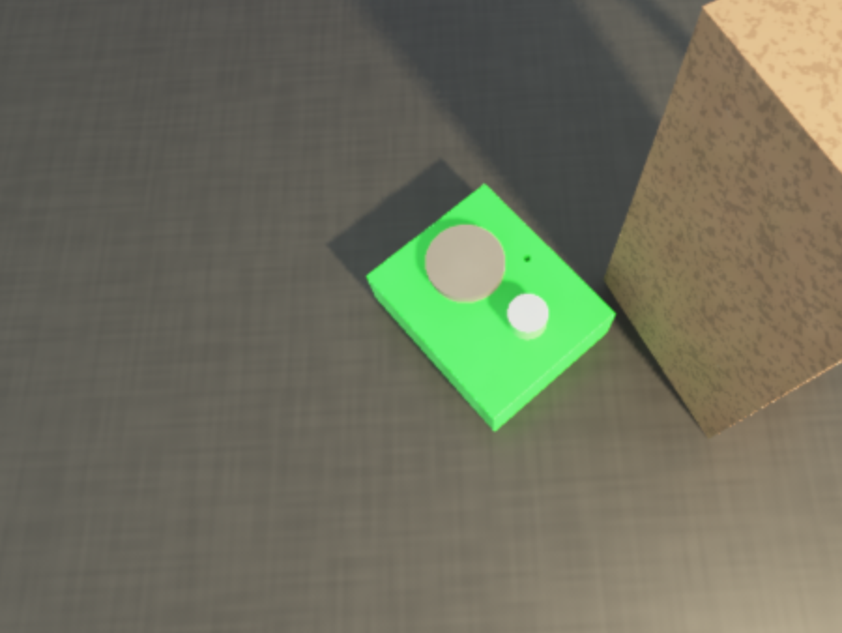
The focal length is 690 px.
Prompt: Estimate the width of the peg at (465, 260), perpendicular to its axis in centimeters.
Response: 4

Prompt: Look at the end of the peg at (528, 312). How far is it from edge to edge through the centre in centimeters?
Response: 2

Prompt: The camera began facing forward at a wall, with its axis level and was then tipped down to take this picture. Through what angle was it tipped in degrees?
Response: 69

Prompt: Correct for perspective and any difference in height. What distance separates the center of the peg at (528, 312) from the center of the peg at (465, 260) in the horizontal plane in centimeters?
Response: 4

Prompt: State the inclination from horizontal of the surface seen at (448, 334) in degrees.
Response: 0

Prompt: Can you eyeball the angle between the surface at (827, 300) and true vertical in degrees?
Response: 0

